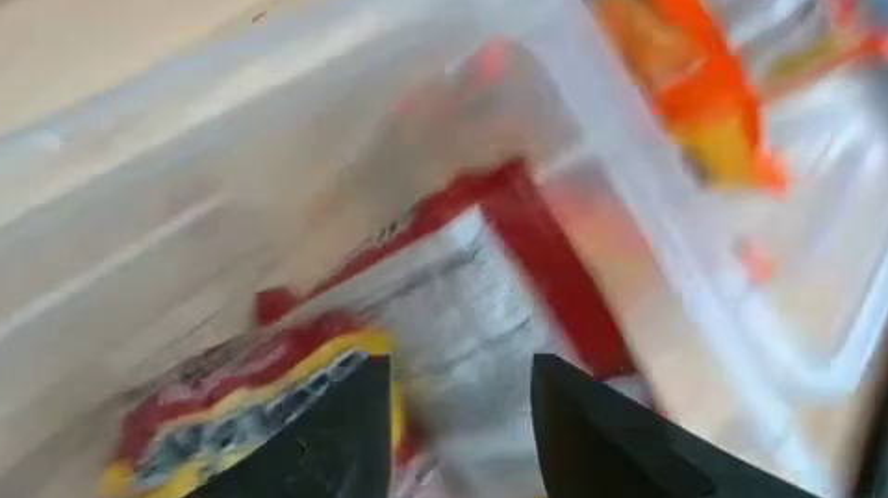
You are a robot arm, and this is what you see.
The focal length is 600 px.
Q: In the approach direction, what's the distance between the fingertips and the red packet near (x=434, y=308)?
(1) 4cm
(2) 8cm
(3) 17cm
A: (1) 4cm
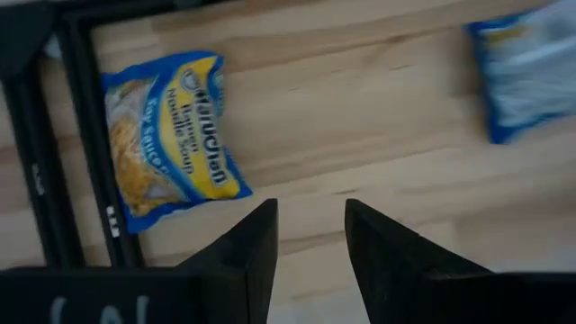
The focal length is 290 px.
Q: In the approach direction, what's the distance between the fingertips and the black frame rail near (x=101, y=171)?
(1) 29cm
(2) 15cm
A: (2) 15cm
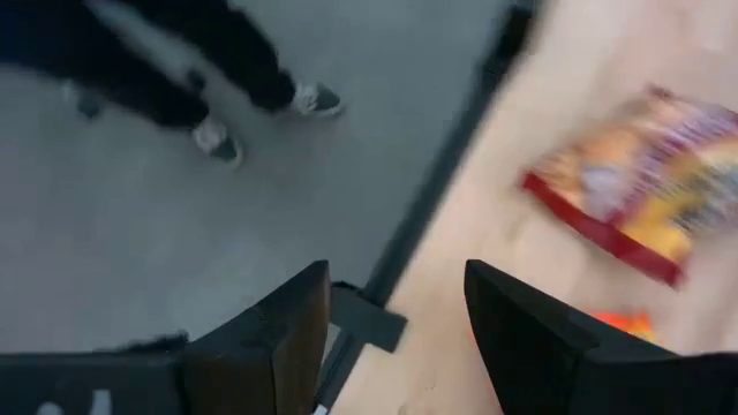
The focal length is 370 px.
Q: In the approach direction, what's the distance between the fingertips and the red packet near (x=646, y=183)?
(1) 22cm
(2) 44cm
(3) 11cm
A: (3) 11cm
